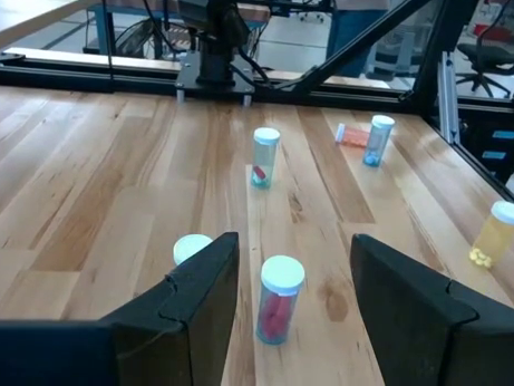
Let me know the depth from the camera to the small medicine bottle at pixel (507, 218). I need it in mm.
302
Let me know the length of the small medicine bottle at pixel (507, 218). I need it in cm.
6.4
